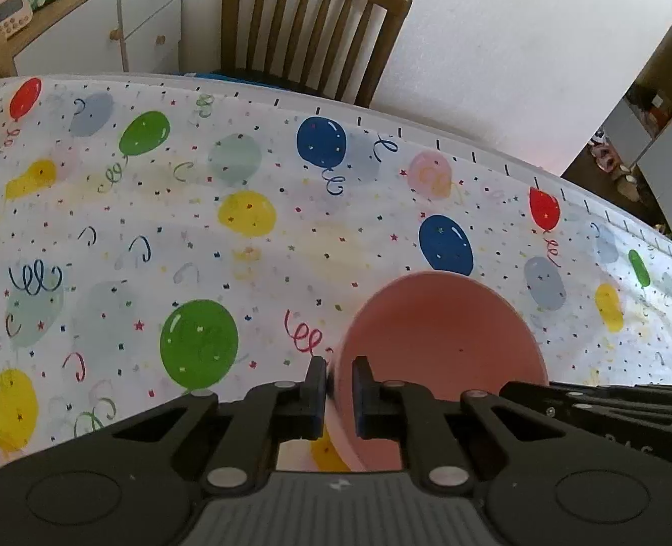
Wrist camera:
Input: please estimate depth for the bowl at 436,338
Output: Looks like 7.5 in.
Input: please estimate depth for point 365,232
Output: Looks like 10.1 in.
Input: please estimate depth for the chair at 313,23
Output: Looks like 30.7 in.
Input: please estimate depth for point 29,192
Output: Looks like 8.2 in.
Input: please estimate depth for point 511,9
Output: Looks like 27.6 in.
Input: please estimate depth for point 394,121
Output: Looks like 13.2 in.
